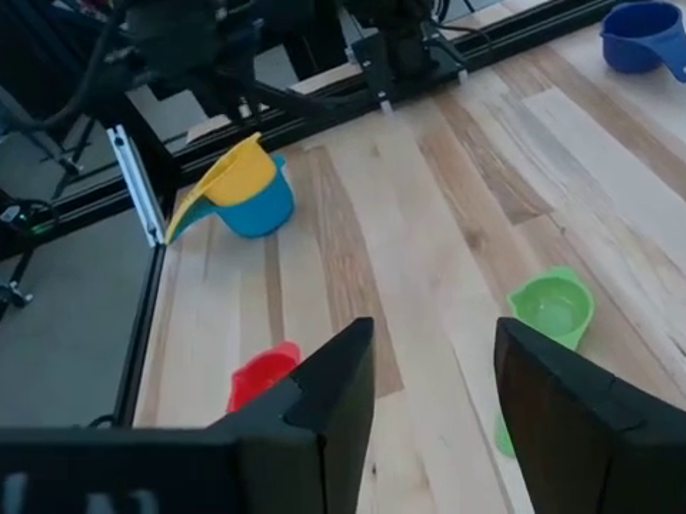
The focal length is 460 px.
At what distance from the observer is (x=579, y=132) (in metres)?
0.446

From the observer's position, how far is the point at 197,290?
49.6 cm

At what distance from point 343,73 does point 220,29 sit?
361 mm

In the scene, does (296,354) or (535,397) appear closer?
(535,397)

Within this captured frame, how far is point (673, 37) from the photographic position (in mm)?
411

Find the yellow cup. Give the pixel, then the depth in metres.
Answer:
(229, 182), 0.478 metres

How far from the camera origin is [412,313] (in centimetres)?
37.6

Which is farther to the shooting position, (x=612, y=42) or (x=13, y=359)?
(x=13, y=359)

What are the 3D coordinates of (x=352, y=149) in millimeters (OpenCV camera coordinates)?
(13, -132, 572)

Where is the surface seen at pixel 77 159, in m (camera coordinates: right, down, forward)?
(-1.720, -0.641, 3.237)

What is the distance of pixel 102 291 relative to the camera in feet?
6.972

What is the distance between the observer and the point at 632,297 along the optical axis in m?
0.310

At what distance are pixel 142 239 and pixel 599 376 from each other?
0.604m

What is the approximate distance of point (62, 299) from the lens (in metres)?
2.199

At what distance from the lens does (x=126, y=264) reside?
7.246 feet

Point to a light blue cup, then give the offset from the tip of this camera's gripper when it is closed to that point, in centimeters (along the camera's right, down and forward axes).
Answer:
[262, 214], offset (-10.5, -6.3, 39.0)

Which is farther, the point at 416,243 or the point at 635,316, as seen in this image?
the point at 416,243

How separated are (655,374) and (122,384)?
434 millimetres

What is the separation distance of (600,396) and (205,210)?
485 millimetres
